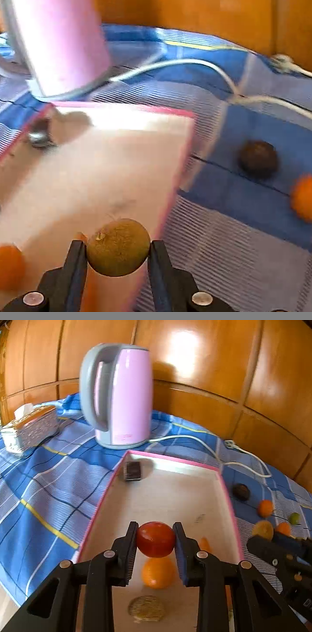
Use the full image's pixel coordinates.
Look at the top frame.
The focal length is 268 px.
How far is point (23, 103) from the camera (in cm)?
42.3
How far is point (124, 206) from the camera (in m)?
0.230
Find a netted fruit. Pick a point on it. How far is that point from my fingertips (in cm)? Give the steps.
Where the fingertips would meet: pixel (118, 249), depth ≈ 12.9 cm
Netted fruit: pixel (118, 251), depth ≈ 10.6 cm
Forward = object depth - fingertip depth = 10.6 - 12.9 = -2.3 cm
Right of the fingertips ≈ 0.0 cm
Down from the fingertips ≈ -0.6 cm
Straight-line distance = √(forward² + right² + down²) = √((-2.3)² + 0.0² + (-0.6)²) = 2.4 cm
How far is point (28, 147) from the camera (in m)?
0.306
